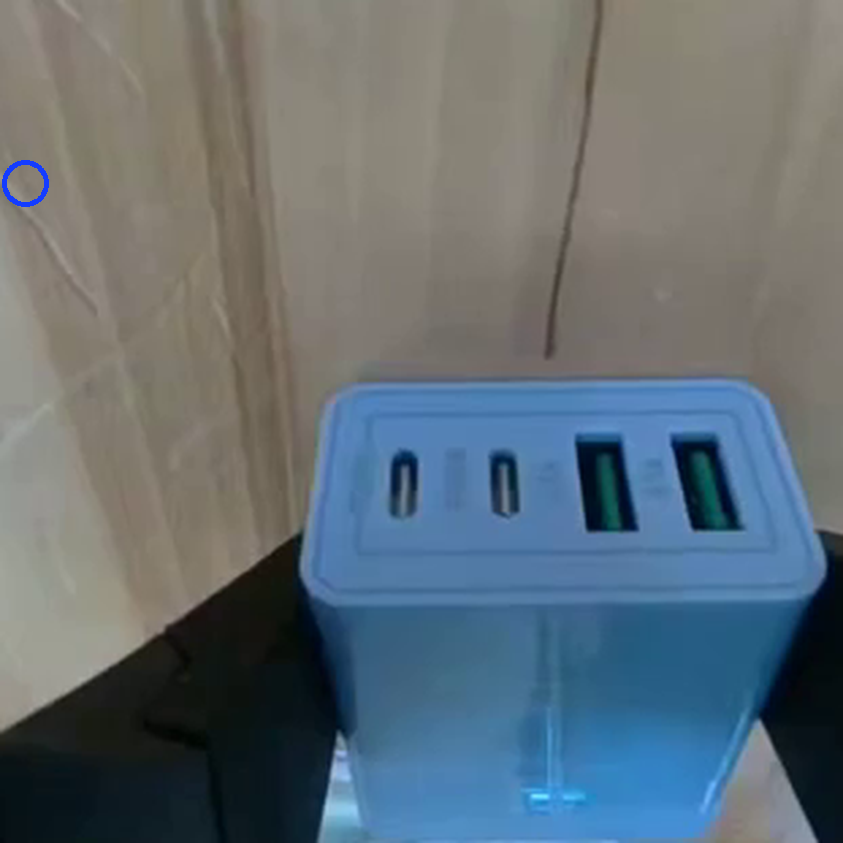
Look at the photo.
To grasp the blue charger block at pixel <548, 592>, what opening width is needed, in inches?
About 1.7 inches
